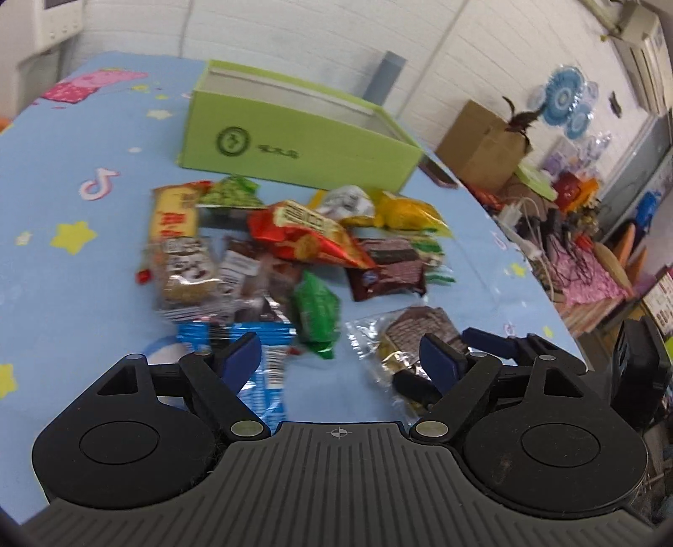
[request] What is the distance between the camera and the spot at pixel (492, 469)?
[reply] ~4.4 centimeters
[request] Could you estimate how far the spot at pixel (113, 352) is from the camera?
[reply] ~15.2 centimeters
[request] For the spot at pixel (249, 291) and the spot at pixel (541, 255), which is farther from the camera?
[reply] the spot at pixel (541, 255)
[request] What's the depth of the spot at pixel (199, 312) in this frame?
[reply] ~17.4 centimeters
